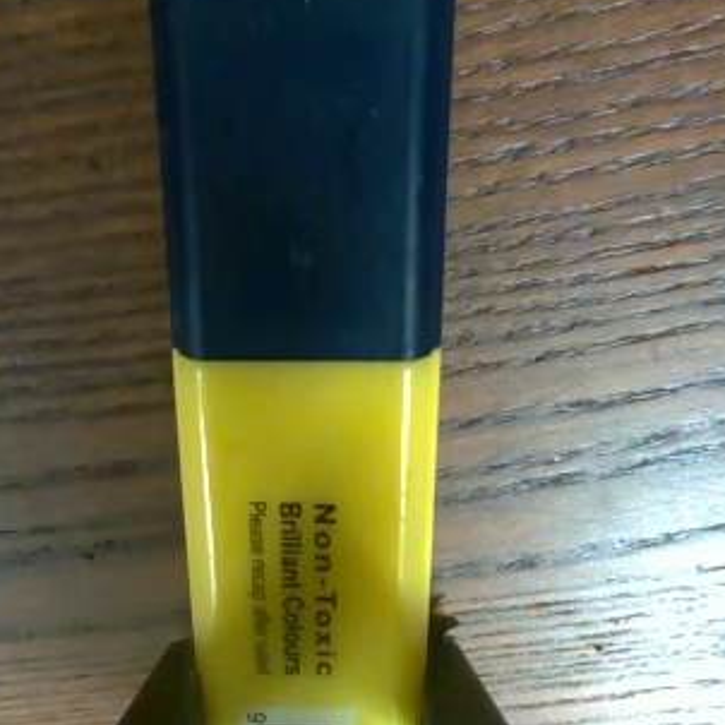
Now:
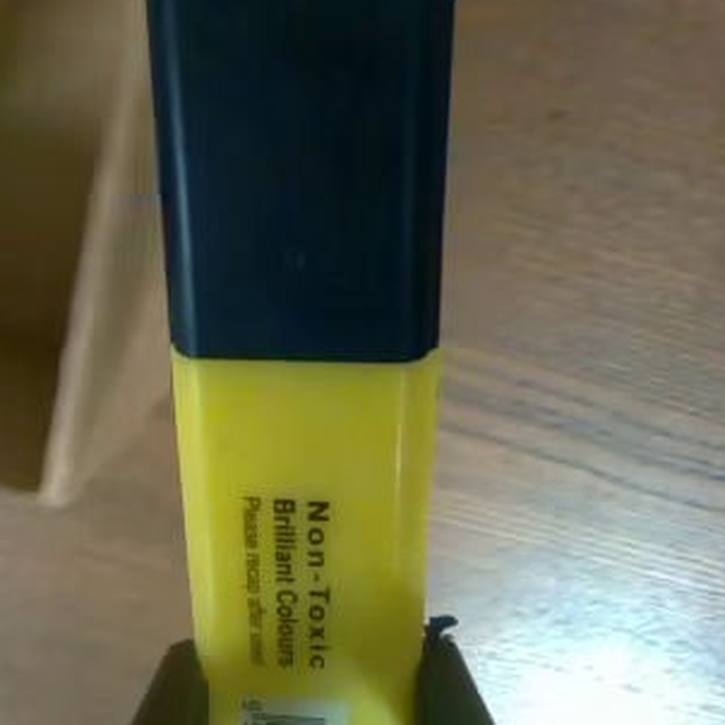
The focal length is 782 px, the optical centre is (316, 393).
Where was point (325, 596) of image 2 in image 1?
moved
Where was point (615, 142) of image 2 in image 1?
out of view
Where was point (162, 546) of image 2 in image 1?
out of view
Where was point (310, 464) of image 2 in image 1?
moved
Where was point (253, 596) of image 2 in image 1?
moved
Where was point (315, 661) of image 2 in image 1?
moved
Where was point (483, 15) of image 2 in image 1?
out of view
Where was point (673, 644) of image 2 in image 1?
out of view
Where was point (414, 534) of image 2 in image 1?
moved
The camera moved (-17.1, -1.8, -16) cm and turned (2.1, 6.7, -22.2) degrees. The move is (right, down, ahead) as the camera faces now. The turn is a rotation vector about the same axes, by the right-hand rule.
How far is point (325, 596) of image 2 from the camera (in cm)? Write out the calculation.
Match in image 1: it moved, so can't triangulate
Depth ≈ 7.6 cm
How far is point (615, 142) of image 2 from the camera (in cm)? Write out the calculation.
Match in image 1: out of view, so can't triangulate
Depth ≈ 22.3 cm
